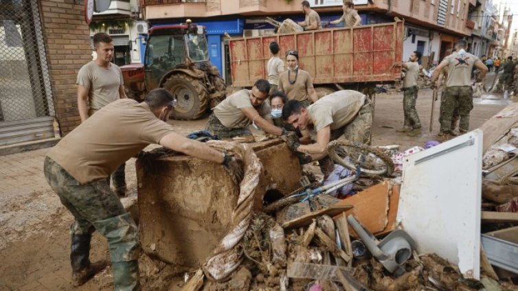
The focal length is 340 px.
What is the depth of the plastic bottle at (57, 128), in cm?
647.7
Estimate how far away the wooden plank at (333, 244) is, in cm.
222.1
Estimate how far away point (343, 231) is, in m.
2.35
